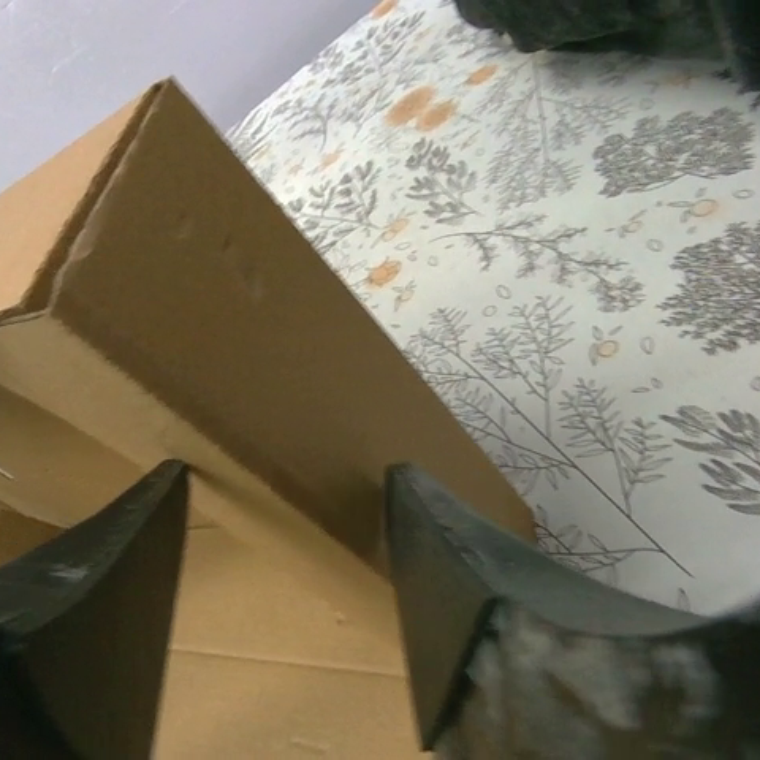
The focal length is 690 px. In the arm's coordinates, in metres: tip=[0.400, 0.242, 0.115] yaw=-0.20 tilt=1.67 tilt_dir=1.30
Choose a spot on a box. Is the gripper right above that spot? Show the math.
Box: pixel (122, 328)
Going straight down, the gripper lands at: (286, 472)
Offset right in the picture ≈ 0.005 m (measured in the arm's xy plane; from this camera angle, the point appears left of the landing spot)
Offset up in the picture ≈ -0.008 m (measured in the arm's xy plane; from this camera angle, the point appears above the landing spot)
Picture right, in the arm's axes = (cos(yaw), sin(yaw)) = (cos(-0.20), sin(-0.20)) = (0.980, -0.199)
Picture up, in the arm's axes = (-sin(yaw), cos(yaw)) = (0.199, 0.980)
Move = offset right × picture right + offset up × picture up = 0.005 × (0.980, -0.199) + (-0.008) × (0.199, 0.980) = (0.003, -0.009) m
New position = tip + move = (0.400, 0.242) + (0.003, -0.009) = (0.403, 0.233) m
Distance to move = √(0.003² + (-0.009)²) = 0.009 m
Lined up (within 0.02 m)? 0.009 < 0.02, so yes
